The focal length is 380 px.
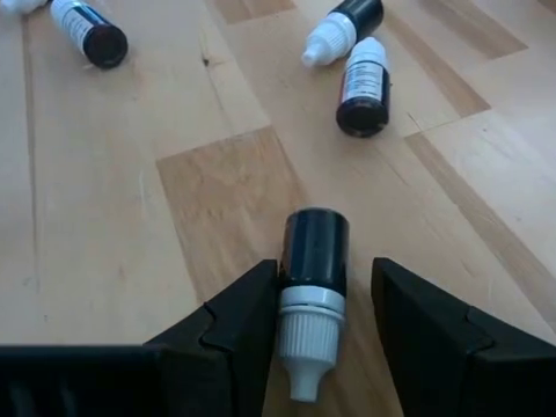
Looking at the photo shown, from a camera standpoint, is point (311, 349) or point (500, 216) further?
point (500, 216)

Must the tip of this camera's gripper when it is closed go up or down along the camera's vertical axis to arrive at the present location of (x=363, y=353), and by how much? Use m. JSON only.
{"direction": "down", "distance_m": 0.019}

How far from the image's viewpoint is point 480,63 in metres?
0.166

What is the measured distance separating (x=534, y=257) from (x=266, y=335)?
0.088 metres

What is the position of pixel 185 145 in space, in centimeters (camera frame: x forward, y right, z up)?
(14.4, -3.5, 2.4)

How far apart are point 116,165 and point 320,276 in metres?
0.089

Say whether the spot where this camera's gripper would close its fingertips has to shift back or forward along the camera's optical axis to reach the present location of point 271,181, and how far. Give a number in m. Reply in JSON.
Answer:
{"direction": "forward", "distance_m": 0.024}

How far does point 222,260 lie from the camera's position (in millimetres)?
117

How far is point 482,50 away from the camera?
17.2 cm

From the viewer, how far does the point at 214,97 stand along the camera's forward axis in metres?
0.158

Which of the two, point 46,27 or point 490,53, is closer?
point 490,53

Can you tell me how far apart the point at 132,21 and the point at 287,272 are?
16.3 cm

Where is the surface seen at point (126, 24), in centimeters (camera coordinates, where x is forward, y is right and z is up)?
(19.0, -7.6, 9.2)

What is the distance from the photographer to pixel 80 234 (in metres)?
0.124

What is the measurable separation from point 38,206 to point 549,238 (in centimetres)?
17.0

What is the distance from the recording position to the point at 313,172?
135 mm

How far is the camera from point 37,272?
0.383ft

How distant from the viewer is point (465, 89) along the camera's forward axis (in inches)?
6.17

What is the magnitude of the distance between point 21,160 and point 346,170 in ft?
0.395

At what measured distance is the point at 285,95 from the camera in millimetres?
158

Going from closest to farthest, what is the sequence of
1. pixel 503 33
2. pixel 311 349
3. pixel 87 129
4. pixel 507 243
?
pixel 311 349, pixel 507 243, pixel 87 129, pixel 503 33

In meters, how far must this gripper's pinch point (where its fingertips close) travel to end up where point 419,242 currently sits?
0.033

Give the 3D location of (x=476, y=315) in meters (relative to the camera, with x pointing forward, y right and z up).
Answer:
(0.068, 0.037, -0.020)

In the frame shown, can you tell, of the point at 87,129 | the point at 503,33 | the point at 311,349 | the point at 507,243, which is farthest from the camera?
the point at 503,33

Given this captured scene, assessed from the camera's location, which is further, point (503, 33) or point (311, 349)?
point (503, 33)

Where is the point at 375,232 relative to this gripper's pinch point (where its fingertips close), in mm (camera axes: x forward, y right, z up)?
(11, 17, 12)

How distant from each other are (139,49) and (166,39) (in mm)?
13
